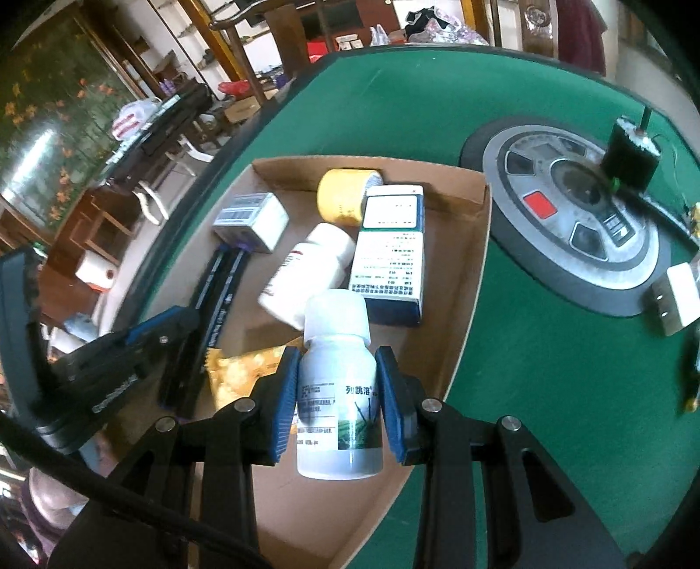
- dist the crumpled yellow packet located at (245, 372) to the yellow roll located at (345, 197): 4.6 inches.
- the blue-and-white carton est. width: 1.4 inches.
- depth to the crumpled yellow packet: 5.4 inches.
